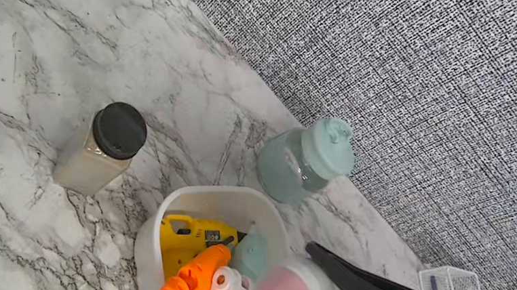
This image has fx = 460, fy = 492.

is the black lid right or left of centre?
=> left
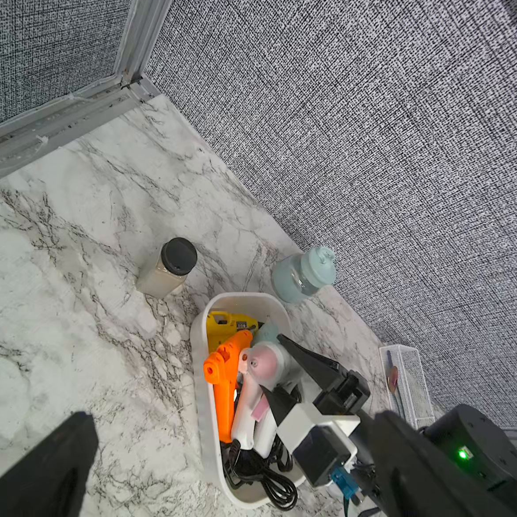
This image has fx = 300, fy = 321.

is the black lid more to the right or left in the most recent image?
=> left
